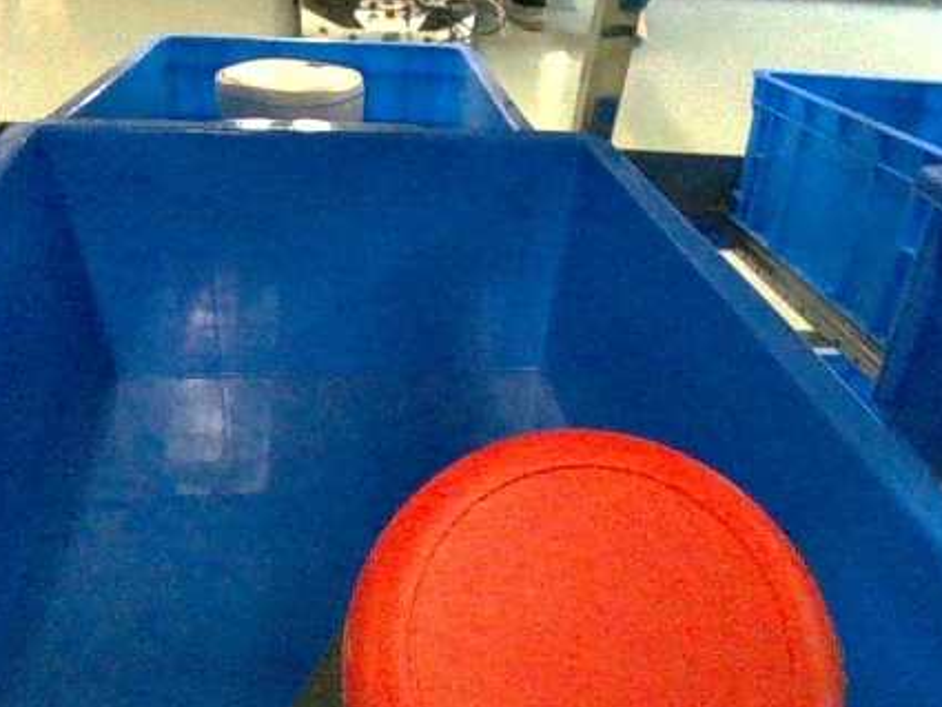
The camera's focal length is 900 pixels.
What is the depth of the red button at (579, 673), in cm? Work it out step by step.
True size ≈ 3.7 cm
Endpoints: (342, 673), (843, 673)
Apparent size = 843 - 342 = 501 px
Depth = focal length × true size / apparent size = 900 × 3.7 / 501 = 6.6 cm
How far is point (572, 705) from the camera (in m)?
0.063
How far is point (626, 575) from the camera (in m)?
0.067
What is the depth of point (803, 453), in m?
0.319
